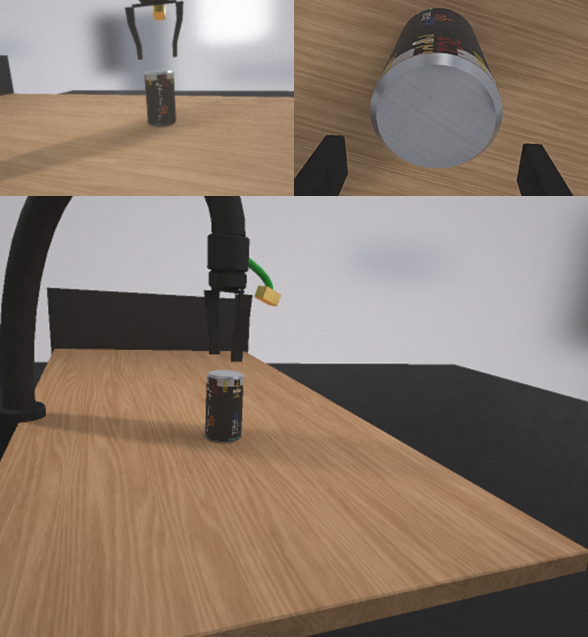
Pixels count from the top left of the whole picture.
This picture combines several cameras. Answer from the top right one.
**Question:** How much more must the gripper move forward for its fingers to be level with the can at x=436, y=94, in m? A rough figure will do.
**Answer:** approximately 0.03 metres

